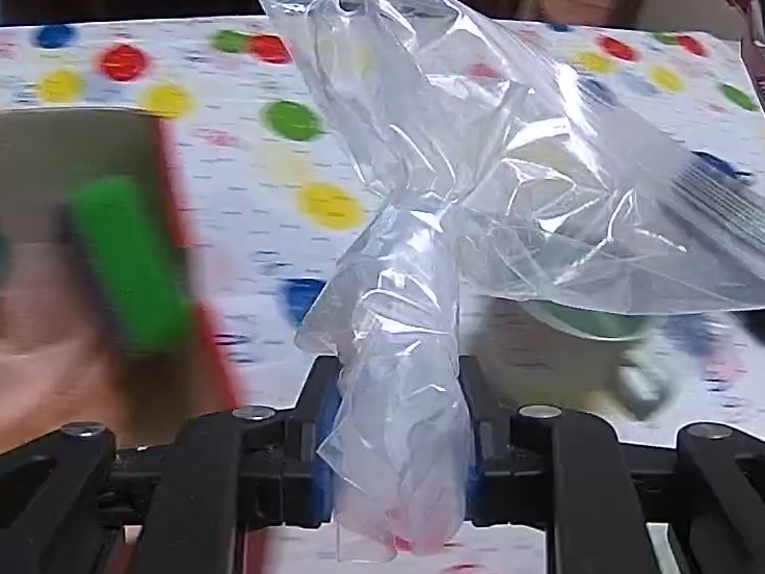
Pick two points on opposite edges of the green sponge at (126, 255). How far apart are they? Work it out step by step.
Physical span: about 6.9 cm
Edges: (92, 181), (171, 350)
Span in the image = sqrt((171 - 92)^2 + (350 - 181)^2) = 187 px
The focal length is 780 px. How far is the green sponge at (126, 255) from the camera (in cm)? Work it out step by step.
Distance from the camera = focal length * physical span / span in the image = 780 * 6.9 / 187 = 28.8 cm
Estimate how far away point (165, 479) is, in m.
0.079
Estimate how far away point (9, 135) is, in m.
0.326
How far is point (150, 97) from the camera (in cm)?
54.1
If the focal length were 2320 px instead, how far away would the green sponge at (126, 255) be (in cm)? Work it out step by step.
Distance from the camera = focal length * physical span / span in the image = 2320 * 6.9 / 187 = 85.6 cm
